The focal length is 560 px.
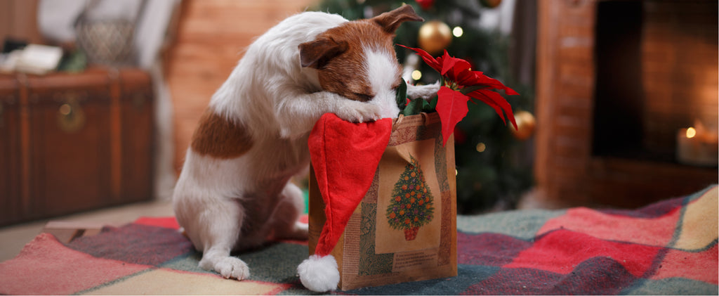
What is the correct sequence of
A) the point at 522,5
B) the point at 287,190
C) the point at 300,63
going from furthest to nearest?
the point at 522,5 > the point at 287,190 > the point at 300,63

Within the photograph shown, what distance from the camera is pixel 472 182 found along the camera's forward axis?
2.54 metres

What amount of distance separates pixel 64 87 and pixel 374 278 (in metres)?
2.21

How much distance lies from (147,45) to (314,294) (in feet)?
8.31

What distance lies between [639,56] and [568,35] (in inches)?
16.1

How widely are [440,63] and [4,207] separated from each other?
232cm

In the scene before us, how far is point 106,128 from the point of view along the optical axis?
2.96 metres

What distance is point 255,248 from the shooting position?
5.19 feet

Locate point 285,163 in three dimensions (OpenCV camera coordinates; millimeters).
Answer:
(-189, 40, 1435)

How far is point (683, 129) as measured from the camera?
2725mm

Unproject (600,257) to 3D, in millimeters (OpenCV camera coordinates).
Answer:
(553, 251, 1286)

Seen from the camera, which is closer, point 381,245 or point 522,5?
point 381,245

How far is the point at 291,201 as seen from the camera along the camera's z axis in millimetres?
1608

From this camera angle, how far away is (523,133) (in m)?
2.45

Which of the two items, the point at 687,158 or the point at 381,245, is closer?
the point at 381,245

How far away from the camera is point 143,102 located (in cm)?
311

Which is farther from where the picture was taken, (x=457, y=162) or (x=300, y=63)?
(x=457, y=162)

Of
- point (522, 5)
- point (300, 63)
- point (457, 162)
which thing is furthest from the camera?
point (522, 5)

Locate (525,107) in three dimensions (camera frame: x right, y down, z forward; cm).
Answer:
(79, -19, 268)

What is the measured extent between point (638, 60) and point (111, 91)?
2.80 m

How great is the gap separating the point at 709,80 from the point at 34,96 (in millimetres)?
3288

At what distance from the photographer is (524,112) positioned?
2.48 metres

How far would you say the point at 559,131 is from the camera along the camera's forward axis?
3068 millimetres
